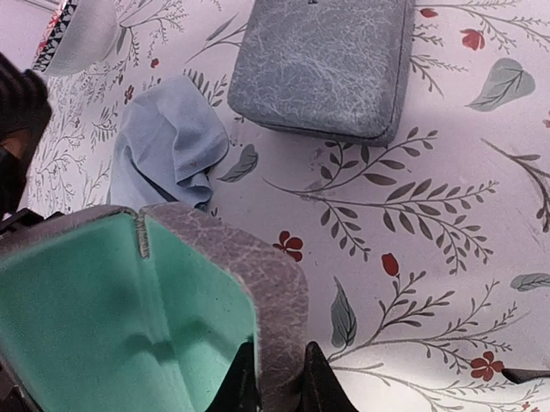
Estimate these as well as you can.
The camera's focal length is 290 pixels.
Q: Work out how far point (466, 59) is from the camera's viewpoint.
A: 9.6 cm
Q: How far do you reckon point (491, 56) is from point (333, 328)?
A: 13.8 cm
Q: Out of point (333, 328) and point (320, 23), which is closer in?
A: point (320, 23)
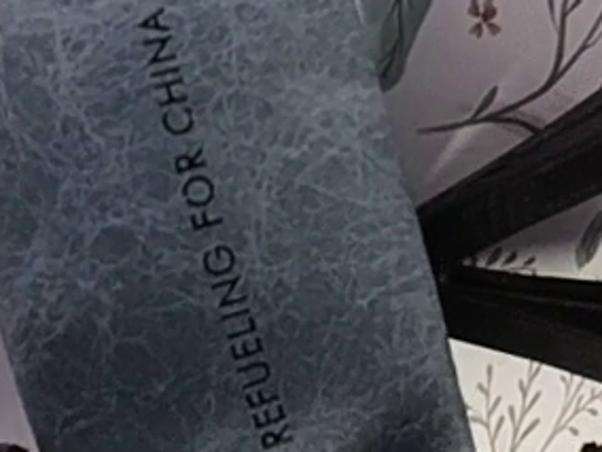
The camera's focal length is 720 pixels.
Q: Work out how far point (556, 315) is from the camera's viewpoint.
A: 12.9 cm
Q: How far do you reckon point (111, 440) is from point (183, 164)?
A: 4.1 cm
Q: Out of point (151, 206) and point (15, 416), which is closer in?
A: point (151, 206)
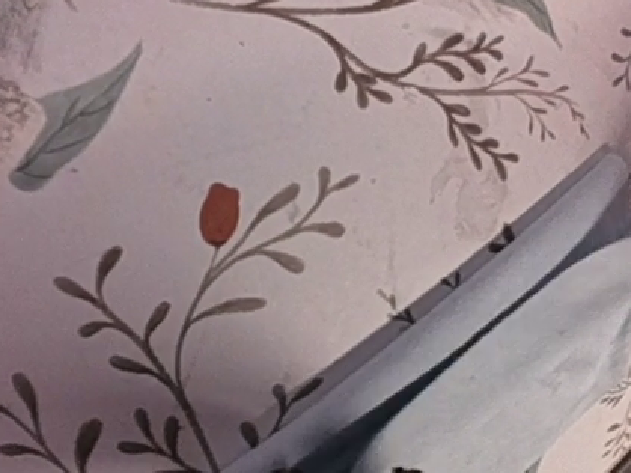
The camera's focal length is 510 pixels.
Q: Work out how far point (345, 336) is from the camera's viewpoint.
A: 10.7 cm
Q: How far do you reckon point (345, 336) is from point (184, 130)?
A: 5.3 cm
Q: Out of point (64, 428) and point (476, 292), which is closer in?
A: point (64, 428)
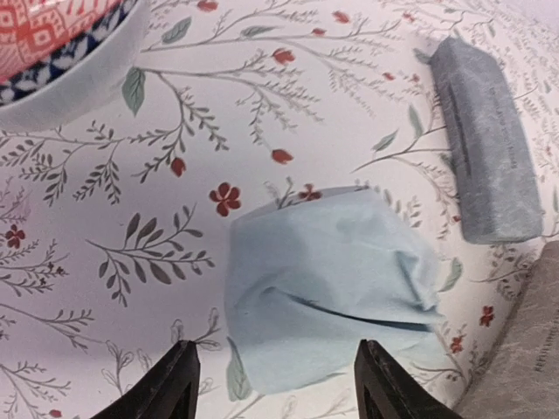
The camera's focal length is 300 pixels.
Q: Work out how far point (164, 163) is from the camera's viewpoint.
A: 15.1 cm
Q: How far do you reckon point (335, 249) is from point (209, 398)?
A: 10.4 cm
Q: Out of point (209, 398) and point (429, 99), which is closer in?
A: point (209, 398)
